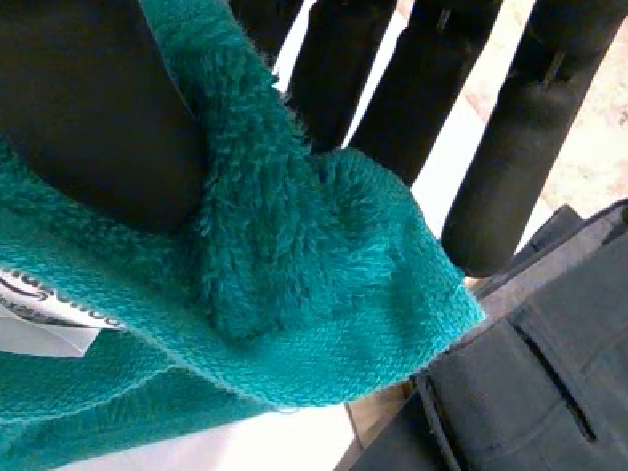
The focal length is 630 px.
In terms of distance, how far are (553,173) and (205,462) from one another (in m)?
0.527

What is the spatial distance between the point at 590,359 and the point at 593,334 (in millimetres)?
13

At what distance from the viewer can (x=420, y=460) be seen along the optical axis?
0.229 meters

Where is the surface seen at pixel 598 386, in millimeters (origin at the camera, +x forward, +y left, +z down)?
(253, -112, 60)

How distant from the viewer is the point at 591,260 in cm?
29.0

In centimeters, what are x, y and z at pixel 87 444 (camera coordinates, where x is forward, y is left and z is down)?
(18.3, 6.8, 6.2)

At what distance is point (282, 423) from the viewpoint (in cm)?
24.8

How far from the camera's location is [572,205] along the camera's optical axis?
0.644 m

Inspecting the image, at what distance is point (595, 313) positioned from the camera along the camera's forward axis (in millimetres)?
276

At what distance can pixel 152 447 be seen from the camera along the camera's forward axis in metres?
0.204

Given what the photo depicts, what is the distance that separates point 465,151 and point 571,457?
0.381 meters

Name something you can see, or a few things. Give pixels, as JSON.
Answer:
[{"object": "green towel", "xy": [300, 277]}, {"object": "white label", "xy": [4, 309]}]

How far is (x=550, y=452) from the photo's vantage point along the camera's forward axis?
217 millimetres

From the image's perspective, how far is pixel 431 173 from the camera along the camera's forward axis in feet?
1.596
